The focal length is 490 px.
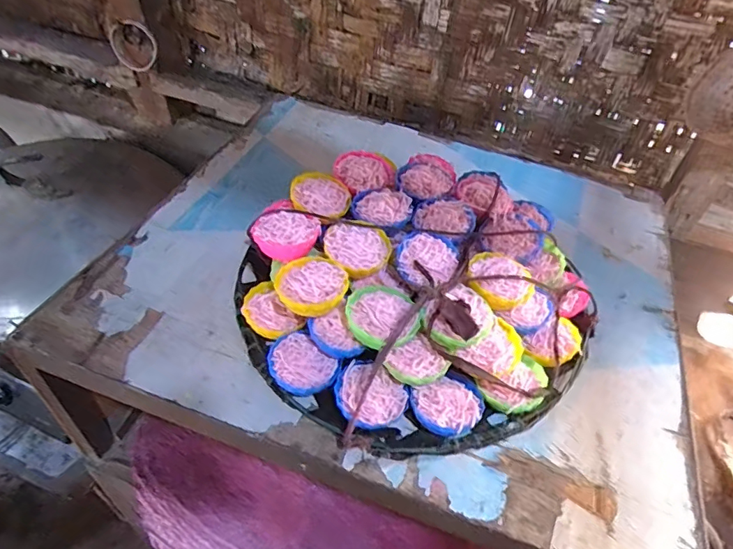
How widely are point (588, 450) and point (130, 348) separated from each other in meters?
0.408

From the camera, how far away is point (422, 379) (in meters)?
0.400

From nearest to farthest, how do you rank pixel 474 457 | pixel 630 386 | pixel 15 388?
pixel 474 457 < pixel 630 386 < pixel 15 388

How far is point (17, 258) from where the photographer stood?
0.719 m

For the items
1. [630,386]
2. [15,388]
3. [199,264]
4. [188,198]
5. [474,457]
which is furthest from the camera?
[15,388]

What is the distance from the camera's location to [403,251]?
451 mm

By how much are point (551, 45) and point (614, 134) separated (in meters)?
0.196

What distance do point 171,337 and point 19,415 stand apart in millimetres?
640

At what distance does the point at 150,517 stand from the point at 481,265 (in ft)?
1.575

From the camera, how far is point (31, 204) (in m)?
0.745

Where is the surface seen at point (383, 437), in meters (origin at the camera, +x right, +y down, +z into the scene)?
(0.014, 0.135, 0.409)

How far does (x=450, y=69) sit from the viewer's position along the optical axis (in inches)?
33.42

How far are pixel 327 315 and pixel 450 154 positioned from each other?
0.399m

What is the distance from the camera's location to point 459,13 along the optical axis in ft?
2.558

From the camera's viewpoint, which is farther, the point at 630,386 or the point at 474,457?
the point at 630,386

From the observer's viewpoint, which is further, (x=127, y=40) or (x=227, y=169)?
(x=127, y=40)

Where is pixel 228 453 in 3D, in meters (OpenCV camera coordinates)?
(-0.174, 0.225, 0.621)

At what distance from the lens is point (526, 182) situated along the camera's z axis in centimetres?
67.9

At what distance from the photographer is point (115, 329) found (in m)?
0.451

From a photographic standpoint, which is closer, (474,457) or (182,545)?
(474,457)

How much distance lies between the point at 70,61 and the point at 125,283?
72.8 centimetres

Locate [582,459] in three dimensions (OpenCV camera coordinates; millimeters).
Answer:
(182, 157, 417)

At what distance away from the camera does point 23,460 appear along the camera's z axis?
0.870 meters
